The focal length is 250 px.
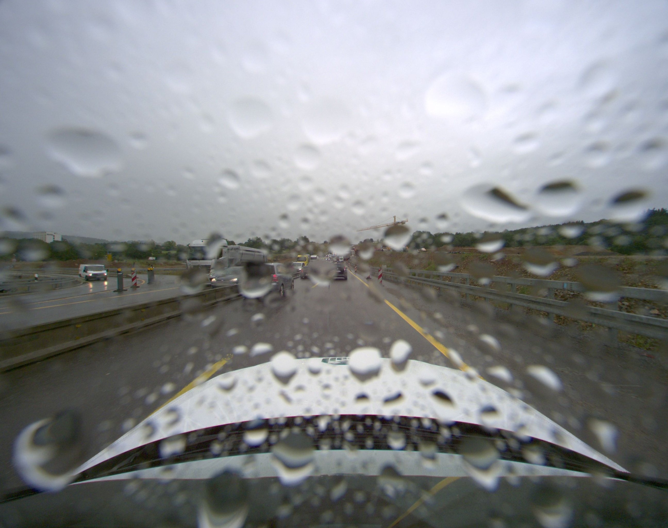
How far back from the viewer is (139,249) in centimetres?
1895

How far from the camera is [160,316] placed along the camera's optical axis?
6802 millimetres

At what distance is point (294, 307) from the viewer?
28.8 feet

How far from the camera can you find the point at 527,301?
6.39 metres

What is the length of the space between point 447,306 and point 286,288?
756cm

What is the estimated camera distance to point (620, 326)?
4.18 meters

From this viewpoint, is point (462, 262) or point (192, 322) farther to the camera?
point (462, 262)

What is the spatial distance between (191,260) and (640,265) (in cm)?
2495

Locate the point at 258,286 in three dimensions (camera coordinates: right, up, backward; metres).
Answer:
(-3.32, -0.98, -10.37)

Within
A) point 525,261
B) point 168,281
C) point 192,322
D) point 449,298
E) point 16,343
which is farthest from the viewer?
point 168,281

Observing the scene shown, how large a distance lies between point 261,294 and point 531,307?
8.99 meters

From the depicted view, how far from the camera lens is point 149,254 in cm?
1928

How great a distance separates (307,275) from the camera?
2630 cm

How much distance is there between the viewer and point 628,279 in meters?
10.3

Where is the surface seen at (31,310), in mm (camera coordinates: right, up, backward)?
(-11258, -1743, -9161)

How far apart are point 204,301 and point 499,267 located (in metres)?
19.7

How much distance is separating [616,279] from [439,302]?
8.05 metres

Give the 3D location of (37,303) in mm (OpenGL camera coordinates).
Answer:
(-13354, -1778, -11078)

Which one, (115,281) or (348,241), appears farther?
(348,241)

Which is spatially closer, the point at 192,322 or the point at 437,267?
the point at 192,322

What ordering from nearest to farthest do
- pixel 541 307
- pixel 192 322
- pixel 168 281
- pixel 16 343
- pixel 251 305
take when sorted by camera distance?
1. pixel 16 343
2. pixel 541 307
3. pixel 192 322
4. pixel 251 305
5. pixel 168 281

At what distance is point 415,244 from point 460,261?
12.5 meters

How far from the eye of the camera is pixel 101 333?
5125 mm
